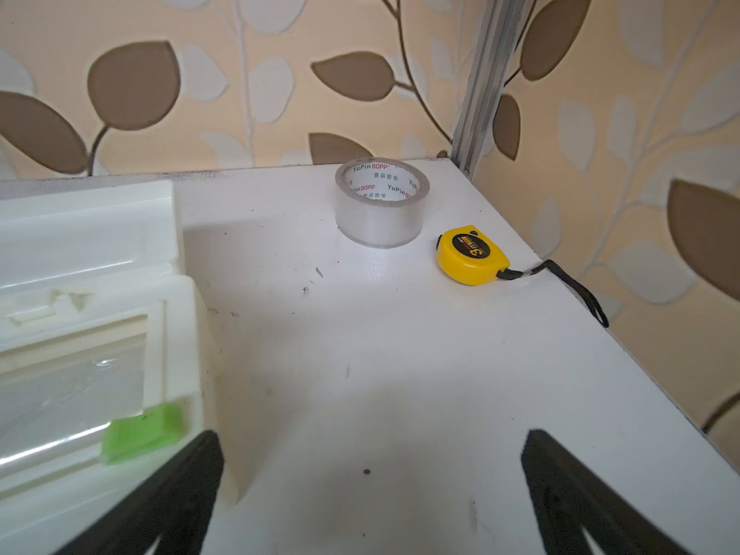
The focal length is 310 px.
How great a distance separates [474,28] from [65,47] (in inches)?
18.94

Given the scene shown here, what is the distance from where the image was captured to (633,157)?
0.857ft

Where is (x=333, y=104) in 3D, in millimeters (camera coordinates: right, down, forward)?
(-52, -231, 441)

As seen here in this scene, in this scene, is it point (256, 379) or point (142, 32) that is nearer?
point (256, 379)

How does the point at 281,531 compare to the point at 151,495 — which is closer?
the point at 151,495

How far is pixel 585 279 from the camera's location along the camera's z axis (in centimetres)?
31.2

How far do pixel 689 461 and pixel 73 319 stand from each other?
0.369 metres

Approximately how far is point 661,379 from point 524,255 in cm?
15.2

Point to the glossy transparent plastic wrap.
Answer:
(29, 399)

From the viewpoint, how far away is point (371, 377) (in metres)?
0.220

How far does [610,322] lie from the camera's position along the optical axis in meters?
0.287

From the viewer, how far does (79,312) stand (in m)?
0.147

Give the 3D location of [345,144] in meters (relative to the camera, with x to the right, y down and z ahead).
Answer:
(-0.038, -0.193, 0.479)

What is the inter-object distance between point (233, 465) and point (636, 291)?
1.080 ft

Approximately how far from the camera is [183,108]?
0.380 m

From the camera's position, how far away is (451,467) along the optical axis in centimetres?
18.6

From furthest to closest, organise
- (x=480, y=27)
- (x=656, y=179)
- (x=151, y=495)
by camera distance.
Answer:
1. (x=480, y=27)
2. (x=656, y=179)
3. (x=151, y=495)

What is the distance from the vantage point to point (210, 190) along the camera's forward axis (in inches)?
14.84
